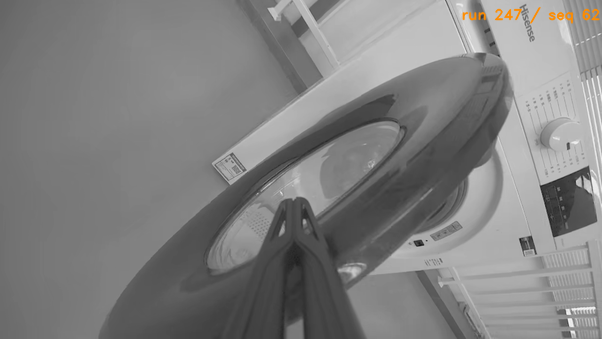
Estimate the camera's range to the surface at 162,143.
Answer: 61 cm
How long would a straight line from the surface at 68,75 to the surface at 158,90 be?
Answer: 19 cm
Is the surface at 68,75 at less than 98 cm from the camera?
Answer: yes
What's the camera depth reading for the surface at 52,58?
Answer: 48 cm
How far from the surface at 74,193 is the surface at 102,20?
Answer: 46 cm
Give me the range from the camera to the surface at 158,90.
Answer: 64 cm
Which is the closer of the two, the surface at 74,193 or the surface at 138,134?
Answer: the surface at 74,193
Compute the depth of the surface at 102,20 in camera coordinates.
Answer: 57 cm
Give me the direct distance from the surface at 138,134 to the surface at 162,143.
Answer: 6 cm
